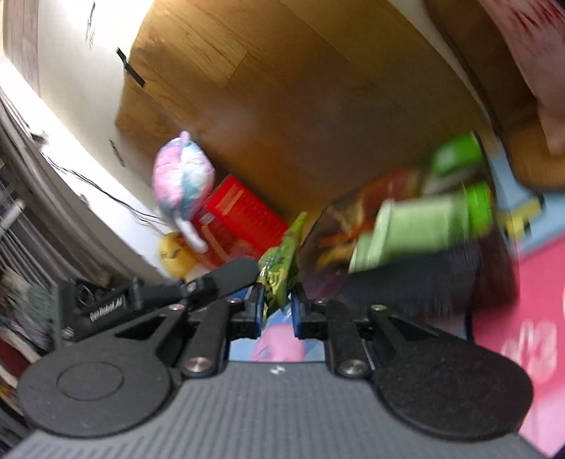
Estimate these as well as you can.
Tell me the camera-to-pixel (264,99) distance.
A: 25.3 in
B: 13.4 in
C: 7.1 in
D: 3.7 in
B
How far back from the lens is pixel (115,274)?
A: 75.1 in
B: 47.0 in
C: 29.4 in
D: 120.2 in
B
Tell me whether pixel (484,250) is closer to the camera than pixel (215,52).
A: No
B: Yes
B
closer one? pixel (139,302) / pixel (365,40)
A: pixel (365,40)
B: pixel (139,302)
B
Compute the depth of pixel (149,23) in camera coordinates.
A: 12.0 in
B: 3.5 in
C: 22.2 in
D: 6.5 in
A
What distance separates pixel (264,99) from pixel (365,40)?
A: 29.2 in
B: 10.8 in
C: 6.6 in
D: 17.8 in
C
